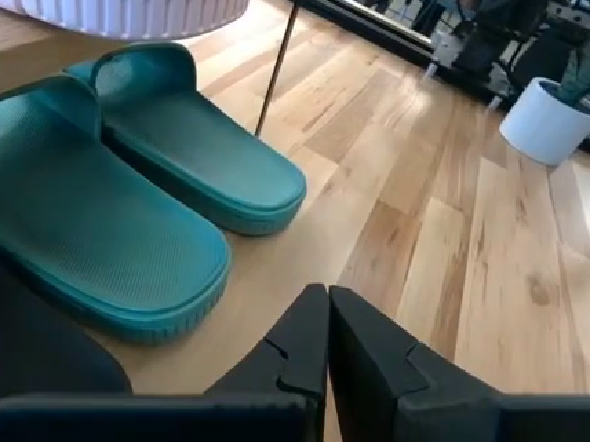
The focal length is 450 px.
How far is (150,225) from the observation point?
0.258m

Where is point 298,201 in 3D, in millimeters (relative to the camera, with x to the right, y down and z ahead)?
(2, -14, 318)

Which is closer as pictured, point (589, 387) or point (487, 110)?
point (589, 387)

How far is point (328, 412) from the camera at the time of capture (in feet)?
0.769

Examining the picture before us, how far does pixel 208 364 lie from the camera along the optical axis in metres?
0.232

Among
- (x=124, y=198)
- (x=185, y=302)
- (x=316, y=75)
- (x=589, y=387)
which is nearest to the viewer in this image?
(x=185, y=302)

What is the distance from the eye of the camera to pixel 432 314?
1.028ft

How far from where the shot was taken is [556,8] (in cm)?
50.7

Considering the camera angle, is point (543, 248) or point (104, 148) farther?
point (543, 248)

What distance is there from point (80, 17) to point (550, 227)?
1.557ft

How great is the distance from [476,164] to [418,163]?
9.2 centimetres

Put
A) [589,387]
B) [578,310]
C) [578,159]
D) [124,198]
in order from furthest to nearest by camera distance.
[578,159], [578,310], [589,387], [124,198]

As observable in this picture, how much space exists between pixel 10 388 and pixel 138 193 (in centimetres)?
13.3

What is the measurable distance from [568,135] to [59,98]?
56.7 centimetres

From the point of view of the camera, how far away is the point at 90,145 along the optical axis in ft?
0.964

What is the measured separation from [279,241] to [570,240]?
32.8 centimetres

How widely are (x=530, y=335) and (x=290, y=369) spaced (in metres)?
0.327

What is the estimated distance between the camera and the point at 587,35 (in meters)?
0.503

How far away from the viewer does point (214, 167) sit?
31.5 centimetres

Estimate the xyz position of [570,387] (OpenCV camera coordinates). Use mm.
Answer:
(191, 116, 306)

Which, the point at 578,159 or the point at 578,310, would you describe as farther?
the point at 578,159

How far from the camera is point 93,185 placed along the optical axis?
0.888ft

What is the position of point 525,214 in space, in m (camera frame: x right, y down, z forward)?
(0.241, -0.007, 0.464)
